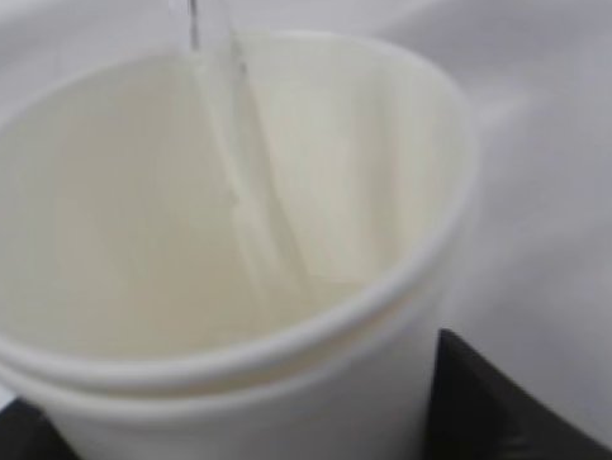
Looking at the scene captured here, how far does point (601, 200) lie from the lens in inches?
8.16

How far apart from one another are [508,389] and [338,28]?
254mm

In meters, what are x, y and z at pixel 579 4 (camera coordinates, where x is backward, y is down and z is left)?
(-0.277, -0.097, -0.117)

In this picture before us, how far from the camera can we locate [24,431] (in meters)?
0.079

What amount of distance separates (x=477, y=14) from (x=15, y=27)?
0.291 m

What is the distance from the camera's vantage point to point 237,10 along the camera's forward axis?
0.346 meters

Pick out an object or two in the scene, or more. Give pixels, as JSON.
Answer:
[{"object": "cup", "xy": [208, 311]}]

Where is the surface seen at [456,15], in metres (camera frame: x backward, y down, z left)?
(-0.293, -0.099, -0.069)

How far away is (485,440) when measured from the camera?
8.7 centimetres

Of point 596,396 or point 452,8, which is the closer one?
point 596,396

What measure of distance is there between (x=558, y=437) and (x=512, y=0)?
257 millimetres

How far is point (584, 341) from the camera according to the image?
177 mm

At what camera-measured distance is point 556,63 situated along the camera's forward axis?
255mm

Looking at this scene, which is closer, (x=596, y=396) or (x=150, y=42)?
(x=596, y=396)

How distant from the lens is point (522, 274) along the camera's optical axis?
196 mm

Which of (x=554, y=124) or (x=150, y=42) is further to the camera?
(x=150, y=42)

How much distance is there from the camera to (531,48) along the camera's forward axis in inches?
10.44
